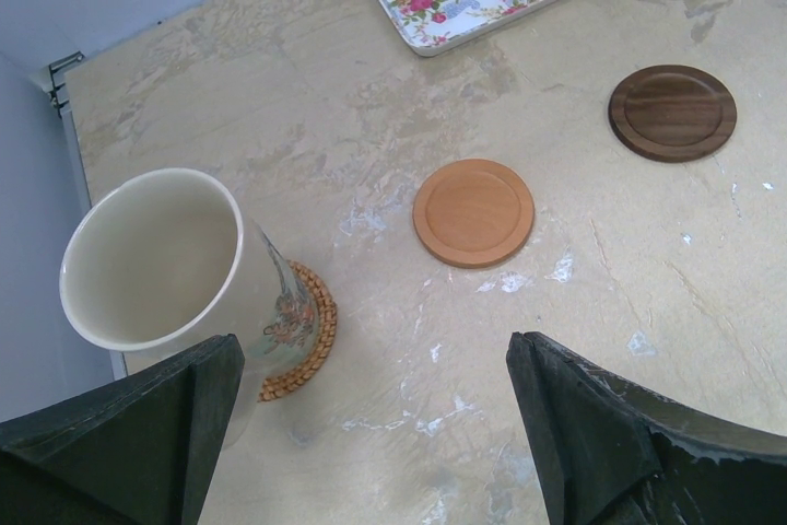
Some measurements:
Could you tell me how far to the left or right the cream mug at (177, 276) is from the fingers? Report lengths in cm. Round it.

Left 13 centimetres

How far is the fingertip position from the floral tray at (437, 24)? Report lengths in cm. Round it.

Around 38 centimetres

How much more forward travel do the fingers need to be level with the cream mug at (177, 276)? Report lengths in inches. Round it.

Around 4 inches

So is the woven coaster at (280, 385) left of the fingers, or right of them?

Left

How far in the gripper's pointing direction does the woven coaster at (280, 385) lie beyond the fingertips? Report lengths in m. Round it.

Around 0.08 metres

